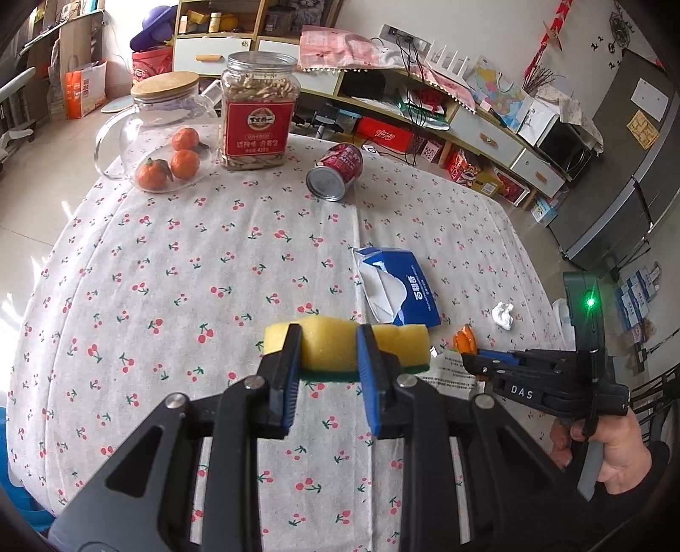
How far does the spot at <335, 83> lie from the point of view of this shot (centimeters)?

About 90.8 cm

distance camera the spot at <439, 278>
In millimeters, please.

About 307 mm

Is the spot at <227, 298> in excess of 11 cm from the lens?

Yes

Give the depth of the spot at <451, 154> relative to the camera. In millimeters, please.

About 1193 mm

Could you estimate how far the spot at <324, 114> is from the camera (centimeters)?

About 99.3 cm

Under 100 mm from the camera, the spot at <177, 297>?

No

